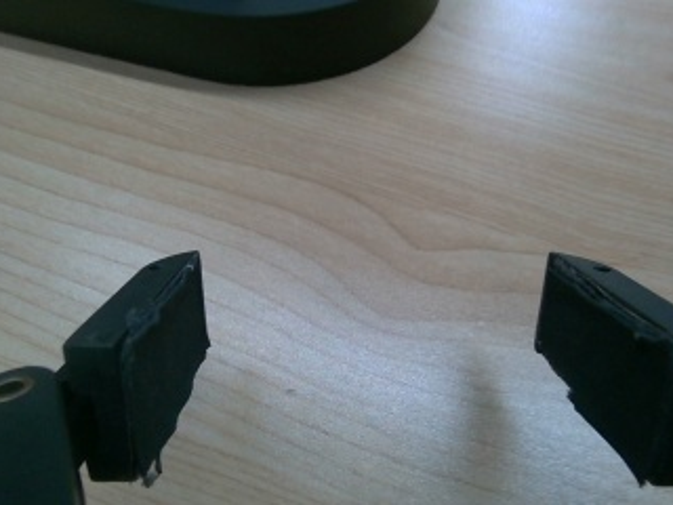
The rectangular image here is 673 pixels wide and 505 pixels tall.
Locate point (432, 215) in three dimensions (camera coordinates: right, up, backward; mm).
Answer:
(31, 12, -148)

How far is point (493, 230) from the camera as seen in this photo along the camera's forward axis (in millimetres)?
146

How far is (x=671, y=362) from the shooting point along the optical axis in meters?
0.064

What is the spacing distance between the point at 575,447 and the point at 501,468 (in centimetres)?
2.0

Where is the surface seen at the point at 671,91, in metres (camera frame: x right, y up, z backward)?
(0.128, 0.062, -0.175)

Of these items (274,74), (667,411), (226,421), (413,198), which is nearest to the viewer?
(667,411)

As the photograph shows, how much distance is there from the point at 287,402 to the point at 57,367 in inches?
2.53

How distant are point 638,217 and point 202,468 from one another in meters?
0.150

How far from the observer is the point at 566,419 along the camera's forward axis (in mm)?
118

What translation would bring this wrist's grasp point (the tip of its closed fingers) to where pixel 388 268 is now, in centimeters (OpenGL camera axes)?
(0.8, 0.2, -2.7)

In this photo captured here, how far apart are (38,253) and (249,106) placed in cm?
8.8

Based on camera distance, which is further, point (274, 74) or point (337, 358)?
point (274, 74)

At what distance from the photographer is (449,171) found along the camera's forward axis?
0.515ft

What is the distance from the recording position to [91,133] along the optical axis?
0.551 ft

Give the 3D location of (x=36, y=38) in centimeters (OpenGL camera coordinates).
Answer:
(-12.9, 9.2, -19.3)

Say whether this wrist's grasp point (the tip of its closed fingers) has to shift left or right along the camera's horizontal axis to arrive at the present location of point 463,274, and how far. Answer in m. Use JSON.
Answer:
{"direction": "right", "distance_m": 0.031}

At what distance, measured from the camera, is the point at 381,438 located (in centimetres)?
11.6

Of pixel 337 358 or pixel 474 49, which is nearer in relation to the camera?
pixel 337 358

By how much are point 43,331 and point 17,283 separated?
20 millimetres

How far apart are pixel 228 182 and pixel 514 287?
9.8 centimetres

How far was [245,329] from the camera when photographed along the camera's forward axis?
0.130m

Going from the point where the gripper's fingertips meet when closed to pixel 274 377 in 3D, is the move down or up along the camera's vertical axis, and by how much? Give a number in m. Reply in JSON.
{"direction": "down", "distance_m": 0.027}

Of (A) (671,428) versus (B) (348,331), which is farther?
(B) (348,331)

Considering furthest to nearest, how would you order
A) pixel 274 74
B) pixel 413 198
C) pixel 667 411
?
pixel 274 74 → pixel 413 198 → pixel 667 411

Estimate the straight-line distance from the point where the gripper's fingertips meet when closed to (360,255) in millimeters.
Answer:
30

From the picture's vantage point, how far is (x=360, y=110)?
0.562ft

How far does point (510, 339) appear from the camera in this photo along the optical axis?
0.420 ft
